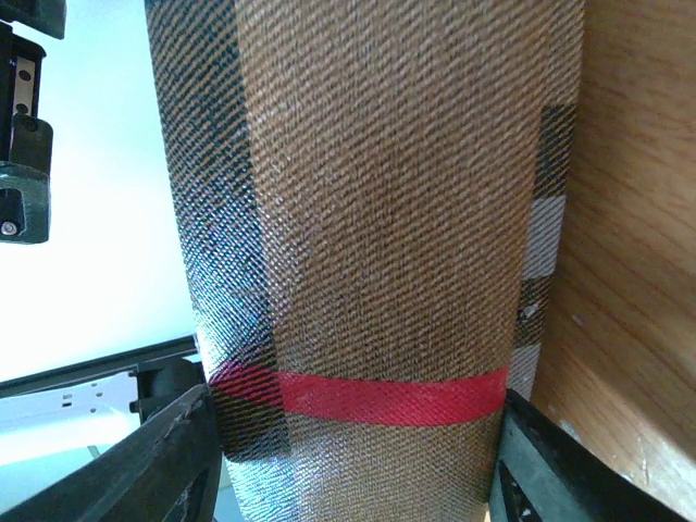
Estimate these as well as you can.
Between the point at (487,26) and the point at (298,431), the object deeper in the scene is the point at (298,431).
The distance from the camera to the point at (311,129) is 6.9 cm.
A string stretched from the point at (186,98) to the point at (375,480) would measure 8.0 cm.
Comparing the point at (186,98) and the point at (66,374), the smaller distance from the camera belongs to the point at (186,98).
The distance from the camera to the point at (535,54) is 6.4 cm.
